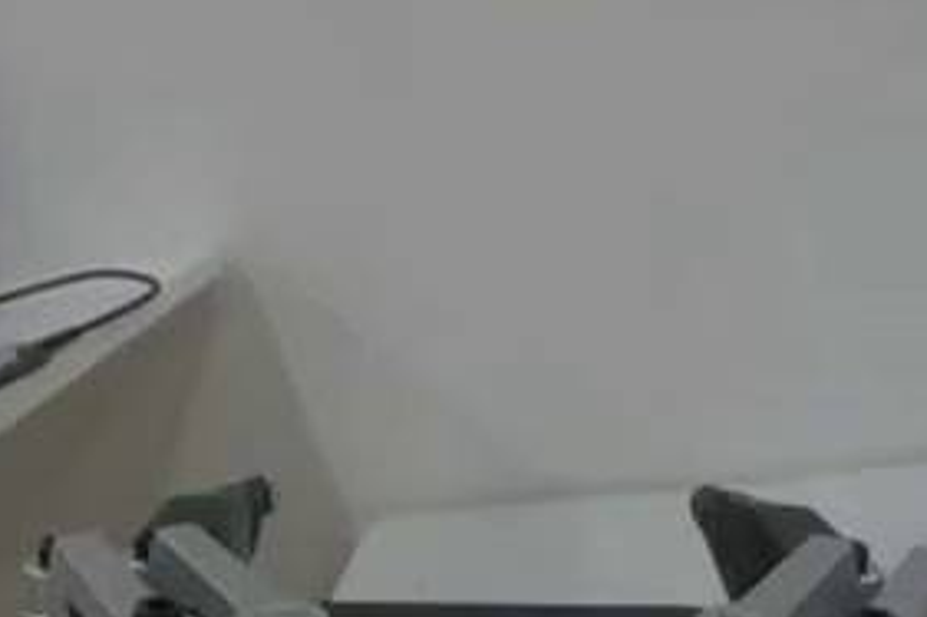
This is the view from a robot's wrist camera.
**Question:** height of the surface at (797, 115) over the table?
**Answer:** 0.222 meters

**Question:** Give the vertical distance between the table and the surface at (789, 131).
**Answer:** 0.213 meters

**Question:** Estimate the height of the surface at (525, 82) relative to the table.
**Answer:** 0.273 meters

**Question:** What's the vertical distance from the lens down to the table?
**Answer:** 0.347 meters

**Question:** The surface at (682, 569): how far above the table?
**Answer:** 0.000 meters

